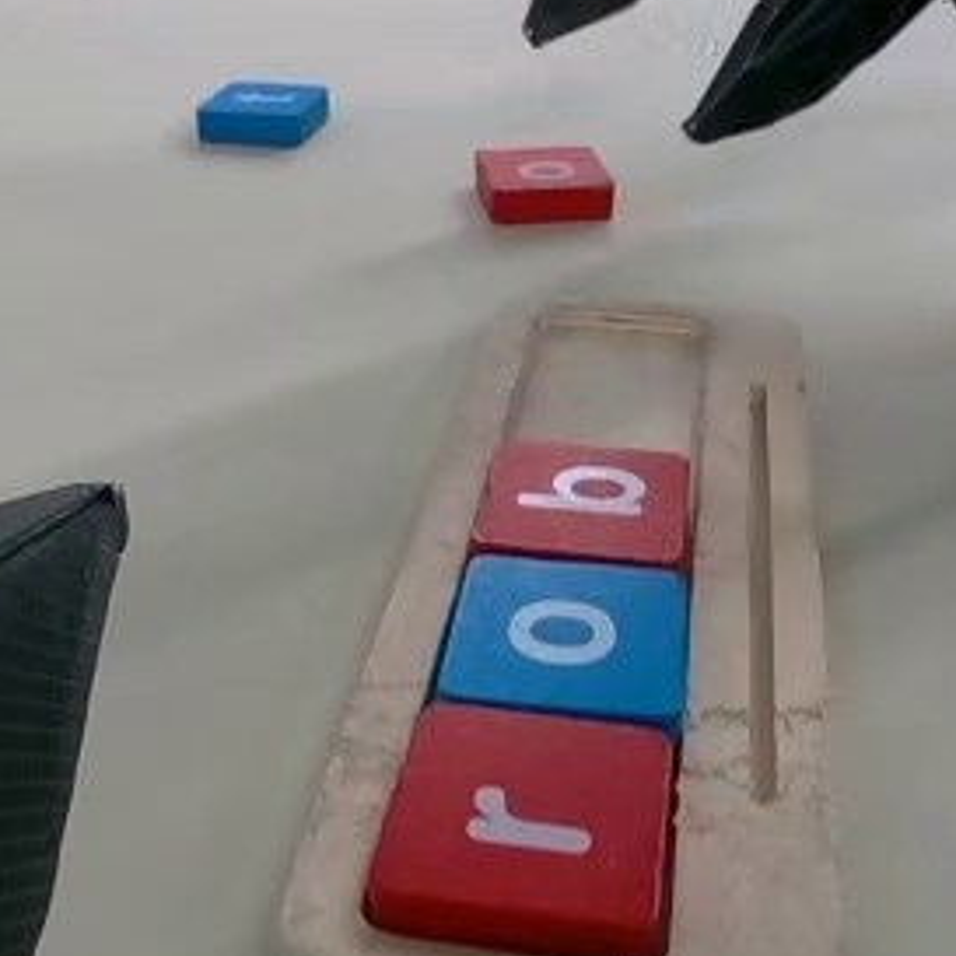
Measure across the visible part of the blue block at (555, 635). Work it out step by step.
Real span ≈ 3.1 cm
Edges: (454, 619), (685, 657)
Span in pixels = √((685 − 454)² + (657 − 619)²) = 234 px
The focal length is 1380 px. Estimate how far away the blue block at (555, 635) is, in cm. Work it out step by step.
Depth = focal length × real span / span in pixels = 1380 × 3.1 / 234 = 18.3 cm
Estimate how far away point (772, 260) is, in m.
0.31
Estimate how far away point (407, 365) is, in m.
0.28
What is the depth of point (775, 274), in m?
0.31
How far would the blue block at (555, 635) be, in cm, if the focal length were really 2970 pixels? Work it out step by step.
Depth = focal length × real span / span in pixels = 2970 × 3.1 / 234 = 39.3 cm
